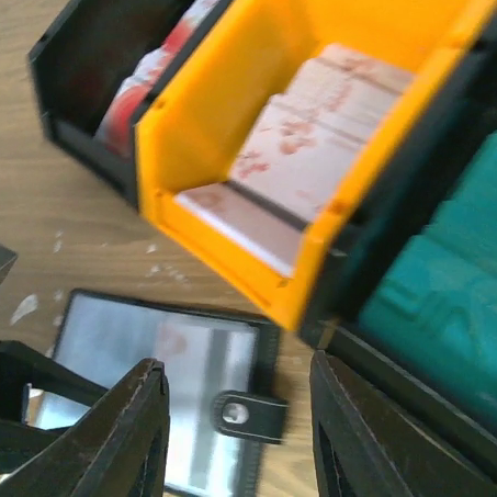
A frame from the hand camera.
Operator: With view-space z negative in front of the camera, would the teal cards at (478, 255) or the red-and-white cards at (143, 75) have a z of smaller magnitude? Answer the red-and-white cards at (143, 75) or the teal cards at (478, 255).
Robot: the teal cards
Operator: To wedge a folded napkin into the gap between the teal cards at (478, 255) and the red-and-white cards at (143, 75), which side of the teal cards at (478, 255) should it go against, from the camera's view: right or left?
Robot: left
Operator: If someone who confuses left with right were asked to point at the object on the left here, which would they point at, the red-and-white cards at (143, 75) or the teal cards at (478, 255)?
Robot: the teal cards
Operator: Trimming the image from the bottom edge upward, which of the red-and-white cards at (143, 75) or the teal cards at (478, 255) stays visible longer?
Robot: the red-and-white cards
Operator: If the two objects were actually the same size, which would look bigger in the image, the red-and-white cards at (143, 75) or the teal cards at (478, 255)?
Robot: the teal cards
